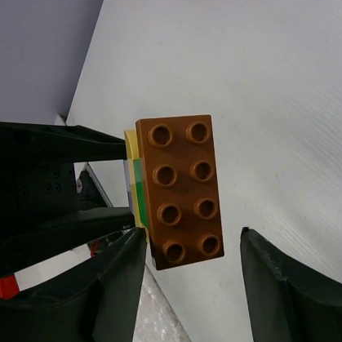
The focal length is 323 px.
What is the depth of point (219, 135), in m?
0.401
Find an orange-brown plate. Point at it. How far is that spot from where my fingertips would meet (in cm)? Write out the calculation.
Where the fingertips would meet: at (192, 234), depth ≈ 14.9 cm
Orange-brown plate: at (179, 190), depth ≈ 13.4 cm
Forward = object depth − fingertip depth = 13.4 − 14.9 = -1.5 cm
Right of the fingertips ≈ -0.5 cm
Down from the fingertips ≈ -2.0 cm
Total distance = √(forward² + right² + down²) = √((-1.5)² + (-0.5)² + (-2.0)²) = 2.5 cm
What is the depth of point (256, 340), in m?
0.110
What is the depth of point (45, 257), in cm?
16.9
